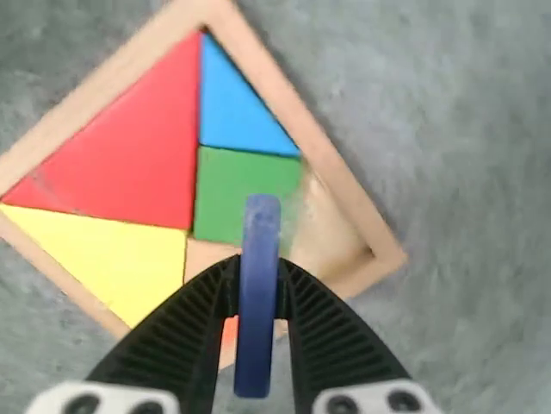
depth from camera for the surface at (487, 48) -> 13.6 cm
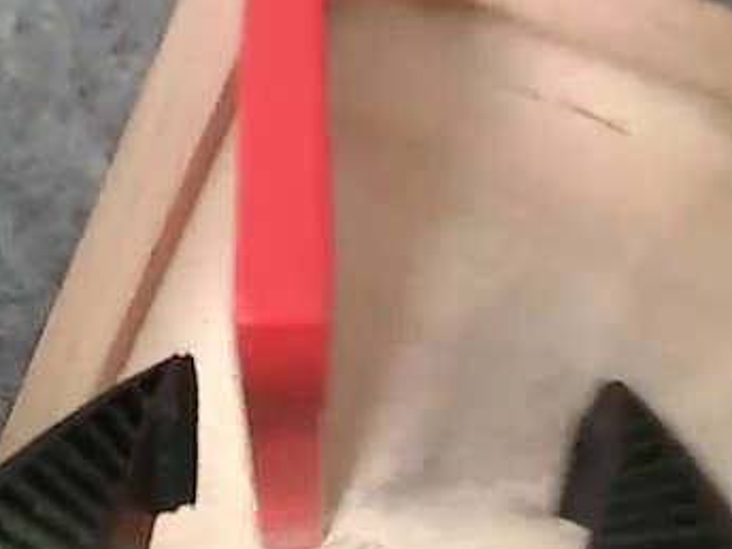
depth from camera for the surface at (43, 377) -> 14.0 cm
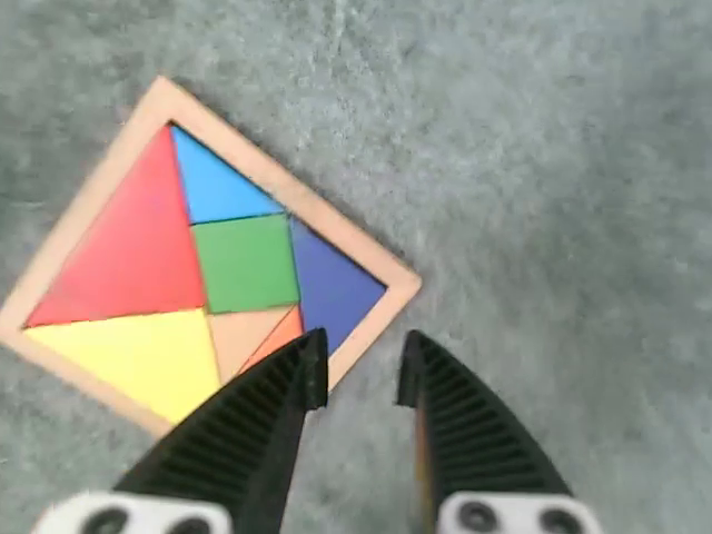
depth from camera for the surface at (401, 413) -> 23.1 cm
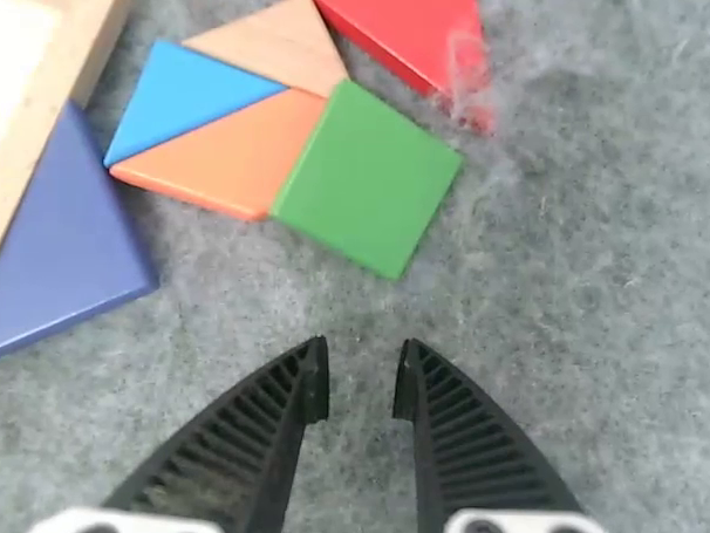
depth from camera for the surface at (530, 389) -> 13.9 cm
